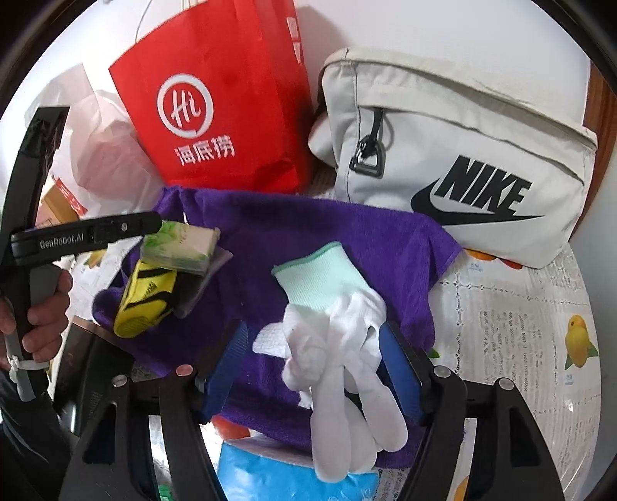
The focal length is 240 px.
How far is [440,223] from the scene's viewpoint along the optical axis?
198mm

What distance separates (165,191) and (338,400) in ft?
1.173

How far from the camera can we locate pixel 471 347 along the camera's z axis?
160mm

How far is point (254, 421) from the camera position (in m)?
0.122

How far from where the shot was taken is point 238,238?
265 mm

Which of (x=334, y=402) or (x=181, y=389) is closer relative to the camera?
(x=181, y=389)

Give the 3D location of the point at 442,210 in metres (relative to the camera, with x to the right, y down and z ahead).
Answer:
(0.116, -0.046, 0.189)

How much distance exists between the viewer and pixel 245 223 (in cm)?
27.1

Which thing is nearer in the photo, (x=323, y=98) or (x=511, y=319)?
(x=511, y=319)

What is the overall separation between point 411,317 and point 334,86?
0.214 meters

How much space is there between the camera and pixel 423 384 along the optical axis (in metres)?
0.066

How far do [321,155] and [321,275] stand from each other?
13.7cm

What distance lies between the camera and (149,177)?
305 mm

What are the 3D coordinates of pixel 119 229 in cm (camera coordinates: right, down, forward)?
(-13.5, -2.3, 12.3)

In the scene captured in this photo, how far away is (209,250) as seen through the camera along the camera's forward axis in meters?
0.217

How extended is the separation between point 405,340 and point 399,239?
133 millimetres

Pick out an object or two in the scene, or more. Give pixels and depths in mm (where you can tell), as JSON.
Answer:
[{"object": "mint cuff", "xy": [328, 278], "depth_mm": 206}, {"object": "dark tin", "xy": [92, 370]}, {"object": "fruit-print tablecloth", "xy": [520, 328]}, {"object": "white wad", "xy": [301, 347], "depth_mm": 132}, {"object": "blue tissue box", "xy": [269, 474]}, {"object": "towel", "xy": [269, 223], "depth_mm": 263}]

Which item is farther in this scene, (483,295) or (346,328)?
(483,295)
